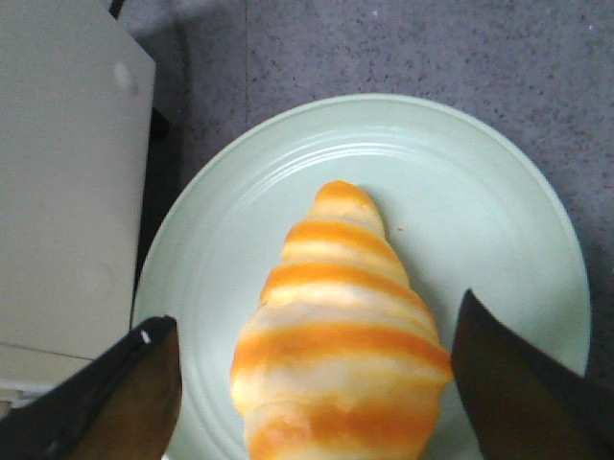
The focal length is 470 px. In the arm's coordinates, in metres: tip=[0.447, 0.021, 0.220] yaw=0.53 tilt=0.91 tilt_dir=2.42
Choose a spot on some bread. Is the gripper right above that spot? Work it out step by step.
Bread: at (341, 335)
Where the gripper would land: (362, 374)
Error right in the picture ≈ -0.006 m
Error up in the picture ≈ 0.012 m
Picture right, in the arm's axes = (cos(yaw), sin(yaw)) = (cos(0.53), sin(0.53)) = (0.863, 0.506)
Picture up, in the arm's axes = (-sin(yaw), cos(yaw)) = (-0.506, 0.863)
Move = error right × picture right + error up × picture up = -0.006 × (0.863, 0.506) + 0.012 × (-0.506, 0.863) = (-0.011, 0.007) m
New position = tip + move = (0.447, 0.021) + (-0.011, 0.007) = (0.436, 0.028) m
Distance to move = √((-0.011)² + 0.007²) = 0.013 m
Lined up (within 0.02 m)? 0.013 < 0.02, so yes
